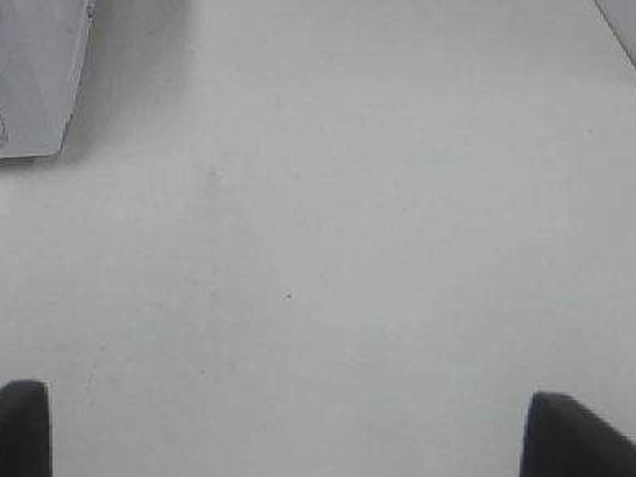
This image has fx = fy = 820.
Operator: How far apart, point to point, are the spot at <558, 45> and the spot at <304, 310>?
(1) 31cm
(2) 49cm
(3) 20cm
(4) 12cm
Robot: 1
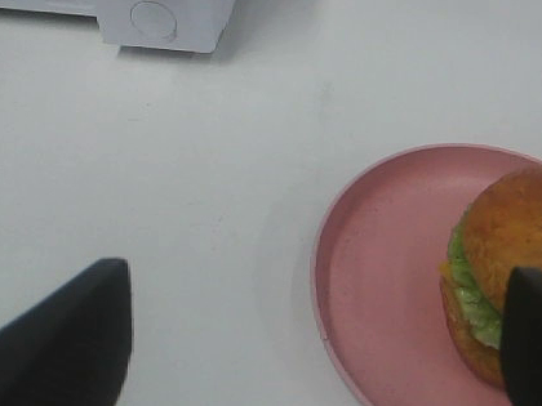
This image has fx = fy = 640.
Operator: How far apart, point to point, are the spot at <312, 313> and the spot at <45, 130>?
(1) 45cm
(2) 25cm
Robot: 2
